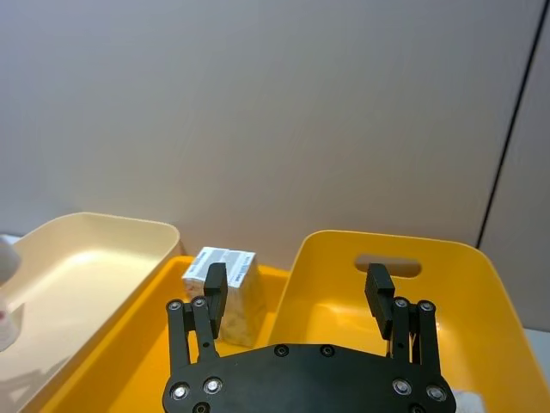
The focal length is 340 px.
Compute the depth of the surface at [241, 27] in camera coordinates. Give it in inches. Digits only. 13.8
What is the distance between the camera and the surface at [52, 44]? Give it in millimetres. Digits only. 431
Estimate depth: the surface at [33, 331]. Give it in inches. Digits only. 17.8
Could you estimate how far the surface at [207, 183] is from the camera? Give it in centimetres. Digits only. 46.6
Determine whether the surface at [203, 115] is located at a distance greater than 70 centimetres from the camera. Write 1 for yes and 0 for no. 0
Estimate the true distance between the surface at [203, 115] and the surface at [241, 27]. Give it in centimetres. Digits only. 11.4
